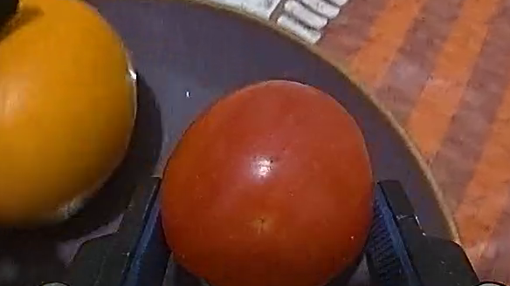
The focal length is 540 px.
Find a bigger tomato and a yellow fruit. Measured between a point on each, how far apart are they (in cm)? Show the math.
Bigger tomato: pixel (267, 180), depth ≈ 9.3 cm
Yellow fruit: pixel (19, 121), depth ≈ 11.1 cm
Offset in the image plane ≈ 5.5 cm
Depth offset = 11.1 - 9.3 = 1.8 cm
Total distance = √(offset in the image plane² + depth offset²) = √(5.5² + 1.8²) = 5.8 cm
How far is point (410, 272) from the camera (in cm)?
8.3
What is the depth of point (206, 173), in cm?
9.8
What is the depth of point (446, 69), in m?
0.161
